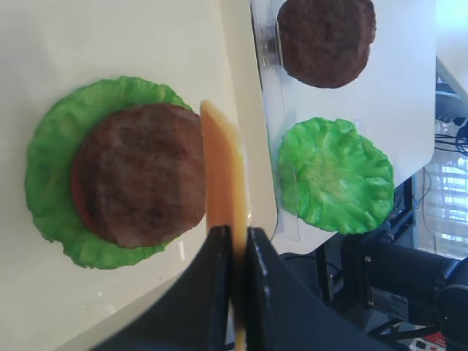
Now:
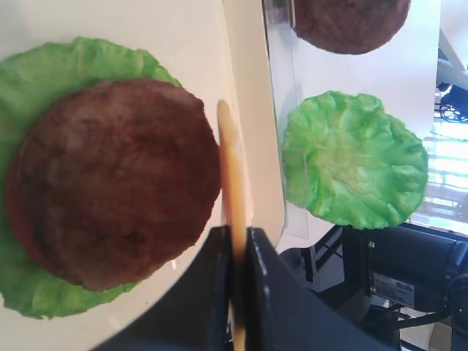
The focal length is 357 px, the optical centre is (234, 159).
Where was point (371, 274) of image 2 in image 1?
[369, 288]
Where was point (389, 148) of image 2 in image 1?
[362, 163]
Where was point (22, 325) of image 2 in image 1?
[70, 279]
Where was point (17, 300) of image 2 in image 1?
[71, 250]
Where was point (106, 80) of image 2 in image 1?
[139, 103]
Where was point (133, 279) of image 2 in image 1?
[152, 244]
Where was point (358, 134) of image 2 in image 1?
[338, 152]
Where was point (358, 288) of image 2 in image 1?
[357, 301]
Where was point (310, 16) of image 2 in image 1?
[296, 59]
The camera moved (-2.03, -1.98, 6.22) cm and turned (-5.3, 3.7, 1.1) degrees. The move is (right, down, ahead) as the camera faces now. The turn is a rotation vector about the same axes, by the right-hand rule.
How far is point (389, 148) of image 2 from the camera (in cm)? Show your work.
In image 1: (362, 163)
Lens distortion: small
Without the rotation = (362, 163) rotated by (5.3, -3.7, -1.1) degrees = (337, 128)
Shift in x = 337 − 389 = -52 px
Pixels from centre = 337 − 234 = 103 px
Depth = (focal length × move right − pixels from centre × move ahead) ÷ shift = (357 × (-2.03) − 103 × 6.22) ÷ (-52) = (-724.71 − 640.66) ÷ (-52) = -1365.37 ÷ (-52) = 26.3 cm
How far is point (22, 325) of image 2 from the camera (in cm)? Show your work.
In image 1: (70, 279)
Lens distortion: small
Without the rotation = (70, 279) rotated by (5.3, -3.7, -1.1) degrees = (48, 250)
Shift in y = 250 − 325 = -75 px
Pixels from centre = 250 − 159 = 91 px
Depth = (focal length × move down − pixels from centre × move ahead) ÷ shift = (357 × (-1.98) − 91 × 6.22) ÷ (-75) = (-706.86 − 566.02) ÷ (-75) = -1272.88 ÷ (-75) = 17.0 cm
